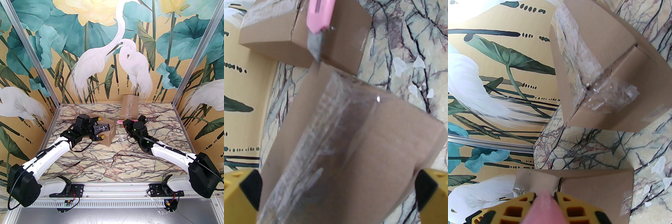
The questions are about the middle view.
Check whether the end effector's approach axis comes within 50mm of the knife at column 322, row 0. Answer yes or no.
no
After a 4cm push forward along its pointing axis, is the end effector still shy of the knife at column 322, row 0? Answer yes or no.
yes
